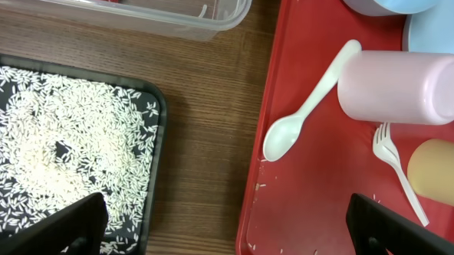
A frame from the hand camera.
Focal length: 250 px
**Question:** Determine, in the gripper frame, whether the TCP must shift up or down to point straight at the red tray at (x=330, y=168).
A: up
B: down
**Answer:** B

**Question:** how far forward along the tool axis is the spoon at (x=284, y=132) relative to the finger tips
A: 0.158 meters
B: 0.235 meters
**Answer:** A

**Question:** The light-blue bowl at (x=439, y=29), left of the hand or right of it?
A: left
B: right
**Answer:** B

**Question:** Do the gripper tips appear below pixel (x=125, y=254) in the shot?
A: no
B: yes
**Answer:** A

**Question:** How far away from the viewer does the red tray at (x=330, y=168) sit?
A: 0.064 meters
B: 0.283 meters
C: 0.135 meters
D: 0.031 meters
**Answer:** B

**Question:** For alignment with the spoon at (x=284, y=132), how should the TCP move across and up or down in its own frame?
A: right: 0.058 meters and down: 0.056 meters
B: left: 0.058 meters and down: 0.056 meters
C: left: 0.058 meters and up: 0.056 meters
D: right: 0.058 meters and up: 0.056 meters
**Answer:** A

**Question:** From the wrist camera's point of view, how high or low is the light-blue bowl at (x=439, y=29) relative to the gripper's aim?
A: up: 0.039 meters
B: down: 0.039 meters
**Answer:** A

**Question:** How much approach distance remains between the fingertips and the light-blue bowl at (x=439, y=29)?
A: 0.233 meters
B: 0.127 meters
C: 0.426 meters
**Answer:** A

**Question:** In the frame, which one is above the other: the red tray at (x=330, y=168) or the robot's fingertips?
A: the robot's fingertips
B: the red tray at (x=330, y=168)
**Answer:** B

